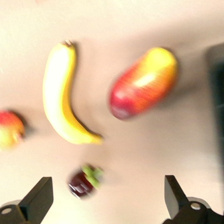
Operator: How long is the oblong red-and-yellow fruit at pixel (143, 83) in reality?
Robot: 11.6 cm
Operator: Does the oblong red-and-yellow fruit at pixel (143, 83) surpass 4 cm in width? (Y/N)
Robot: Y
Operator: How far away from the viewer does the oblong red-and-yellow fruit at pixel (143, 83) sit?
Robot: 24.4 cm
